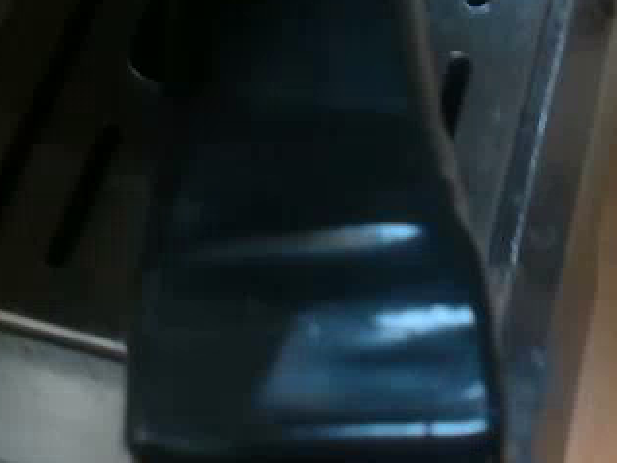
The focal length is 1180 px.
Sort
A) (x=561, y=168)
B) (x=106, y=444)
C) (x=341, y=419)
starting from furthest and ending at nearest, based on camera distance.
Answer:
1. (x=561, y=168)
2. (x=106, y=444)
3. (x=341, y=419)

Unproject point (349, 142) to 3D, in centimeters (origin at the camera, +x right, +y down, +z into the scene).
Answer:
(0.3, -0.7, 9.5)

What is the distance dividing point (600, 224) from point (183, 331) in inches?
8.41

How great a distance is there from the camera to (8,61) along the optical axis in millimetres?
241

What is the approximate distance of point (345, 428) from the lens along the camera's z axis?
0.271ft

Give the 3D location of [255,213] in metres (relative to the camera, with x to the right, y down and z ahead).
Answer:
(-0.004, -0.001, 0.091)

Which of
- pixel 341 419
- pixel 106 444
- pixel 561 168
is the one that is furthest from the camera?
pixel 561 168

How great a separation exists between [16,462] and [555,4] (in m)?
0.14

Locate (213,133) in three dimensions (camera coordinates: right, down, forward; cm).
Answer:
(-0.8, -0.8, 9.5)

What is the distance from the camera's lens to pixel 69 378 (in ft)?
0.69

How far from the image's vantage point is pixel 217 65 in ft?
0.32

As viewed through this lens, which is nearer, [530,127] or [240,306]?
[240,306]

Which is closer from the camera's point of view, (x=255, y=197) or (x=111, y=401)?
(x=255, y=197)

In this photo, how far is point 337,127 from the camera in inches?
3.77

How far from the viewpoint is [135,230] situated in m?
0.22

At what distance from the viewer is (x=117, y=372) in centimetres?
21.0

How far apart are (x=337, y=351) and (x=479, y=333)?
10mm

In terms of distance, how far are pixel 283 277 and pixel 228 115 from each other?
1.6cm

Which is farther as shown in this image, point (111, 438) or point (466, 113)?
point (466, 113)

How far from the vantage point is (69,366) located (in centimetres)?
21.0

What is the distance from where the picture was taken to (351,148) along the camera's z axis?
0.10 metres

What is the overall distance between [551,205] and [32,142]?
0.334 feet

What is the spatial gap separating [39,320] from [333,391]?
5.47 inches
